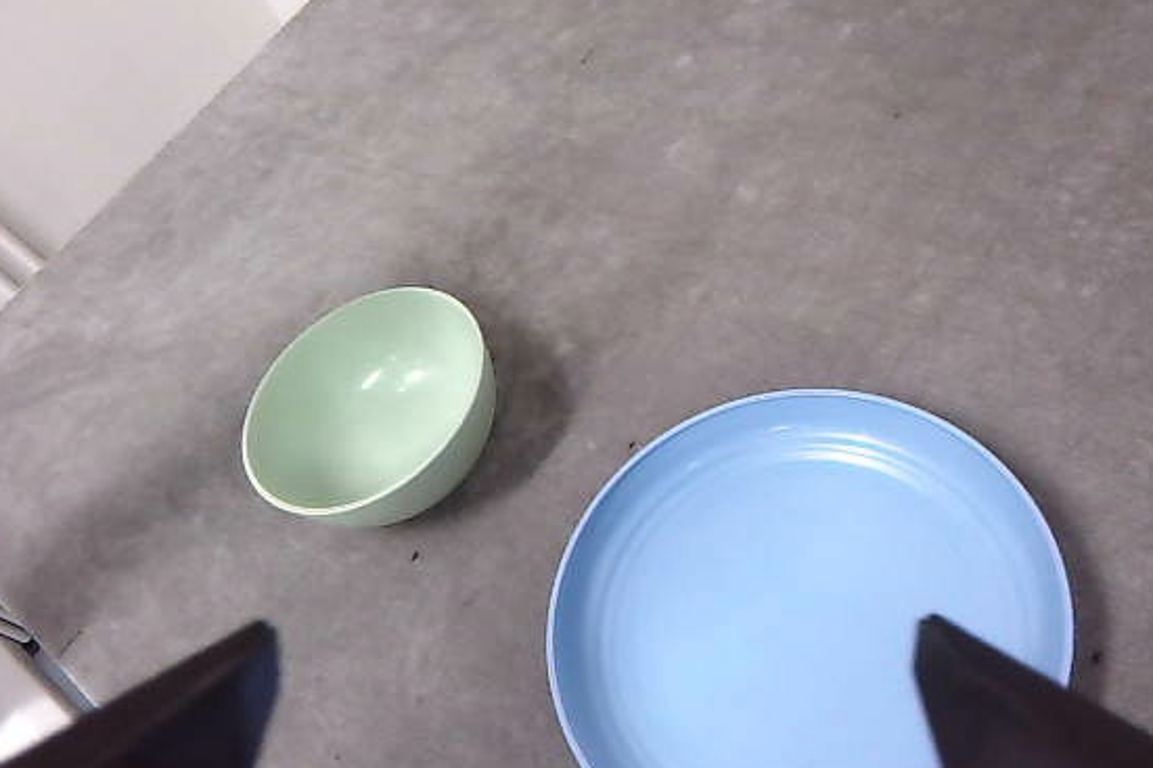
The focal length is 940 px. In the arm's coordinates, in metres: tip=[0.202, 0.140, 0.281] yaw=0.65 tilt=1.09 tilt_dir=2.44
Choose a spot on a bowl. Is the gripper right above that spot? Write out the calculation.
Bowl: pixel (373, 402)
Going straight down, the gripper lands: below the image
Error right in the image ~ -0.233 m
Error up in the image ~ 0.294 m
Image right, in the arm's axes = (cos(yaw), sin(yaw)) = (cos(0.65), sin(0.65)) = (0.796, 0.605)
Image up, in the arm's axes = (-sin(yaw), cos(yaw)) = (-0.605, 0.796)
Move = error right * image right + error up * image up = -0.233 * (0.796, 0.605) + 0.294 * (-0.605, 0.796) = (-0.363, 0.093) m
New position = tip + move = (0.202, 0.140) + (-0.363, 0.093) = (-0.161, 0.233) m
Distance to move = sqrt((-0.363)**2 + 0.093**2) = 0.375 m
Lined up (within 0.02 m)? 0.375 >= 0.02, so no
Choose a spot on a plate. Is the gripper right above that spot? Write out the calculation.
Plate: pixel (812, 635)
Going straight down, the gripper lands: below the image
Error right in the image ~ -0.007 m
Error up in the image ~ 0.117 m
Image right, in the arm's axes = (cos(yaw), sin(yaw)) = (cos(0.65), sin(0.65)) = (0.796, 0.605)
Image up, in the arm's axes = (-sin(yaw), cos(yaw)) = (-0.605, 0.796)
Move = error right * image right + error up * image up = -0.007 * (0.796, 0.605) + 0.117 * (-0.605, 0.796) = (-0.076, 0.089) m
New position = tip + move = (0.202, 0.140) + (-0.076, 0.089) = (0.126, 0.229) m
Distance to move = sqrt((-0.076)**2 + 0.089**2) = 0.117 m
Lined up (within 0.02 m)? 0.117 >= 0.02, so no
